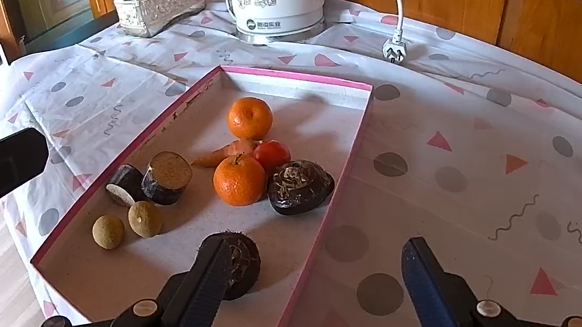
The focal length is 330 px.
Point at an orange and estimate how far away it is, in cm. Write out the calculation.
Pixel: (249, 118)
Edges: (227, 118), (272, 118)
Apparent size = 272 - 227 = 45 px
Actual size ≈ 4.0 cm
Distance from the camera = focal length * actual size / apparent size = 330 * 4.0 / 45 = 29.3 cm
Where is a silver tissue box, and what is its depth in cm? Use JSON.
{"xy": [147, 6], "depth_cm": 53.6}
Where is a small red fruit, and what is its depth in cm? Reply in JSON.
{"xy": [270, 152], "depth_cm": 26.2}
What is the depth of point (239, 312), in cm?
18.5
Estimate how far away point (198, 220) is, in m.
0.239
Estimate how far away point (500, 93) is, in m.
0.343
